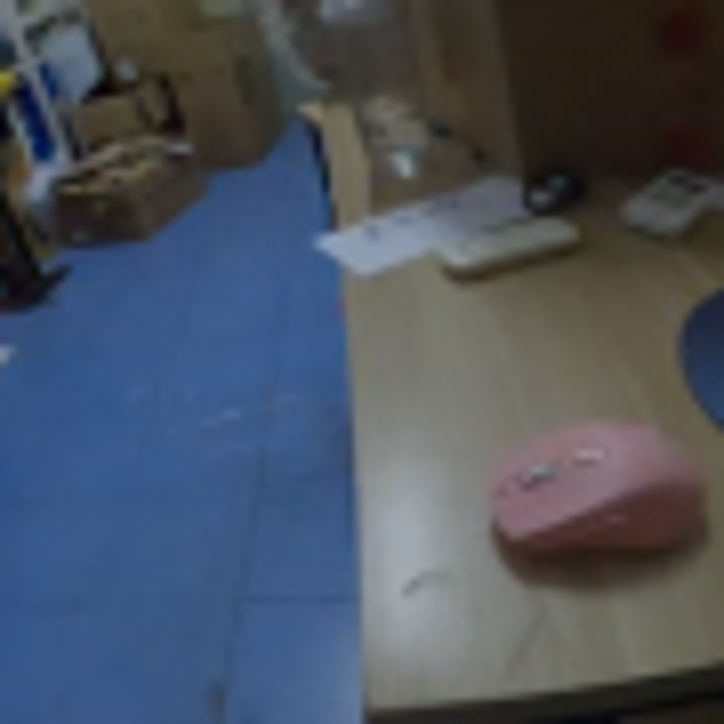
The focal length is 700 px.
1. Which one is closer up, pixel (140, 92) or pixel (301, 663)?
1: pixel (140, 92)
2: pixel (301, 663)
2
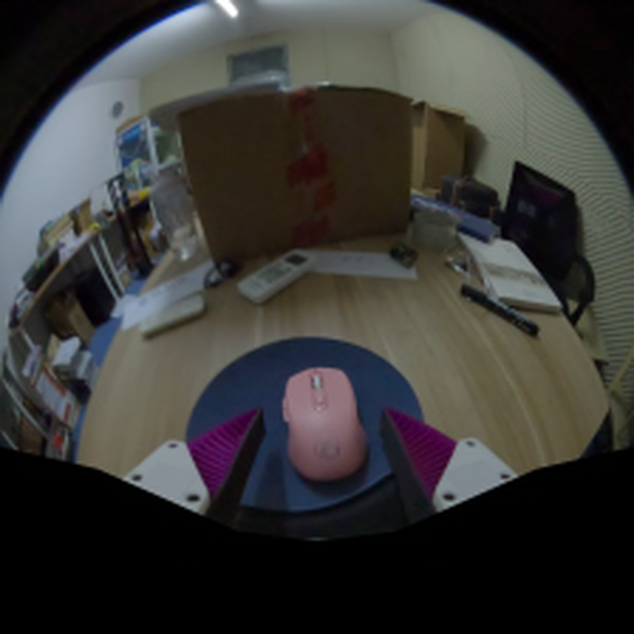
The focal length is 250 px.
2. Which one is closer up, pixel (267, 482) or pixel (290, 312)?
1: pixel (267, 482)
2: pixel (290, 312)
1
